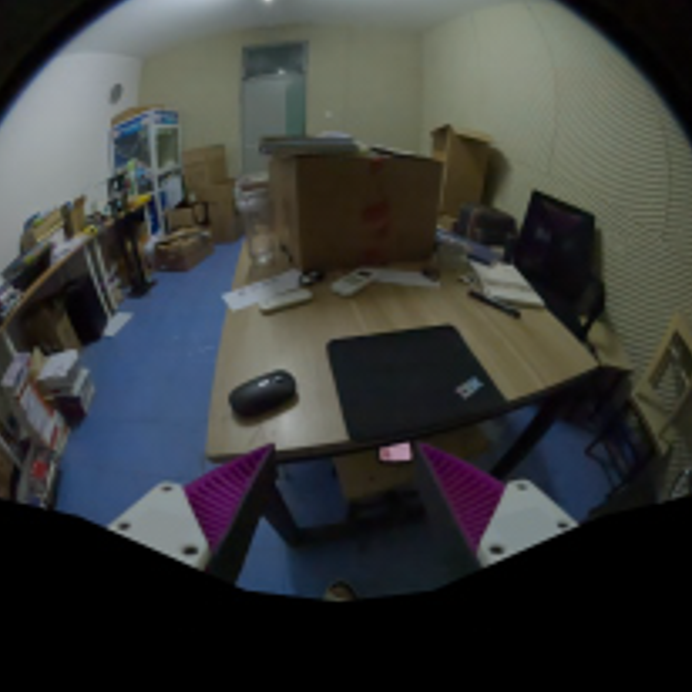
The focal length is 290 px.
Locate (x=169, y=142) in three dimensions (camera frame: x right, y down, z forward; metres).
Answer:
(-2.230, -2.555, 2.502)

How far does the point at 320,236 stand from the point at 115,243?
8.724 ft

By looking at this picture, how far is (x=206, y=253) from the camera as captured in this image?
272.7 centimetres

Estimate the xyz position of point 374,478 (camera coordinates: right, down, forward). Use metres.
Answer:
(0.068, 0.313, 0.643)

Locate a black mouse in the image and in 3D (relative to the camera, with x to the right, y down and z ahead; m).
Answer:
[263,394], at (-0.116, 0.070, 0.403)

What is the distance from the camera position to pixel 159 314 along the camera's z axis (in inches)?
75.96

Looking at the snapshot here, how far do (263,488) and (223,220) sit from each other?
11.244 ft

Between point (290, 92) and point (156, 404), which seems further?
point (290, 92)

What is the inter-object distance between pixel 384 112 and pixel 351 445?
4.165 m

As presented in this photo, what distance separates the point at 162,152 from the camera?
96.90 inches

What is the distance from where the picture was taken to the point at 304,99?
270.6 centimetres

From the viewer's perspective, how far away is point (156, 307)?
1998mm

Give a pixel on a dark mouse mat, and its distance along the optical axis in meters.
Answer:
(414, 381), 0.455 meters

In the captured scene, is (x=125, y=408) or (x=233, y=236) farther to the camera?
(x=233, y=236)

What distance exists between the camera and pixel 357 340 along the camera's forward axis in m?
0.525

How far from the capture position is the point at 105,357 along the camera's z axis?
1.519 m

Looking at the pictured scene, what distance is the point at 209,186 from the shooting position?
8.807ft

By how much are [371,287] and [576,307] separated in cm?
131.7

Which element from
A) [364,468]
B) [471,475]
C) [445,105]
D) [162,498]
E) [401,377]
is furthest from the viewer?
[445,105]
